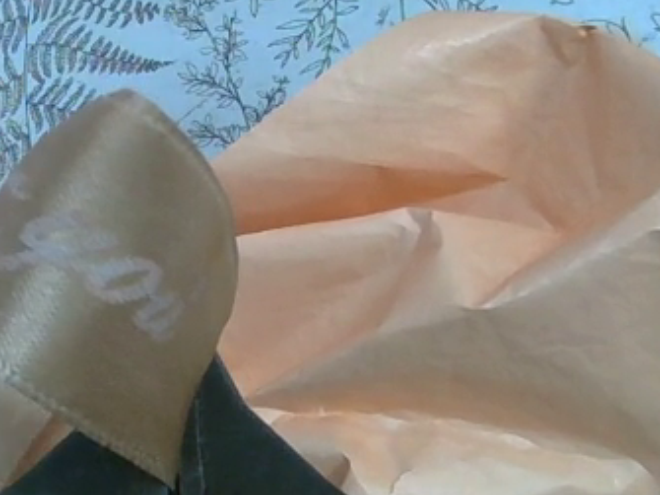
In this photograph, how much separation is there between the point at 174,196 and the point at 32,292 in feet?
0.055

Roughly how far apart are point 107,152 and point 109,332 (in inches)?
0.66

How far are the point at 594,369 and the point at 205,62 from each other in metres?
0.162

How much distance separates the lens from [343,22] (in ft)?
0.841

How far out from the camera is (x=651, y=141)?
0.153 metres

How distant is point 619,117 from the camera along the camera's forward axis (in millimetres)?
160

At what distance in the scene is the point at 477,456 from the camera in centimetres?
15.3

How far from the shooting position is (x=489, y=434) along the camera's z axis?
0.153 meters

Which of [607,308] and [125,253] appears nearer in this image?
[125,253]

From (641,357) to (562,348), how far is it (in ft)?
0.039

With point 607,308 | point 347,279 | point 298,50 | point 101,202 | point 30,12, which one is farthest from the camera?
point 30,12

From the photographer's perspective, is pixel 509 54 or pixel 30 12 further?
pixel 30 12

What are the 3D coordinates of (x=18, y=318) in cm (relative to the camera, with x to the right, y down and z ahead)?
(-2.8, 0.6, 7.4)

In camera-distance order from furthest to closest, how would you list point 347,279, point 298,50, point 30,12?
point 30,12
point 298,50
point 347,279

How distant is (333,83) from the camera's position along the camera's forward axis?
17.4 centimetres

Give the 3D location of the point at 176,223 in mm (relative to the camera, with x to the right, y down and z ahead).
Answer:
(-15, -2, 82)

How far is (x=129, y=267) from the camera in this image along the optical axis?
0.078 m

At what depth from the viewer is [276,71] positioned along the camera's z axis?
254 mm

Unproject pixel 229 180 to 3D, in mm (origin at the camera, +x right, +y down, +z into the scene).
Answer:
(-22, -14, 175)

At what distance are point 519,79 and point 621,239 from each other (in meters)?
0.052

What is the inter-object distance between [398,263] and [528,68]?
0.048 m

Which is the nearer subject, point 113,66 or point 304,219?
point 304,219

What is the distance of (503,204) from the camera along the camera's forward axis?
0.581 feet
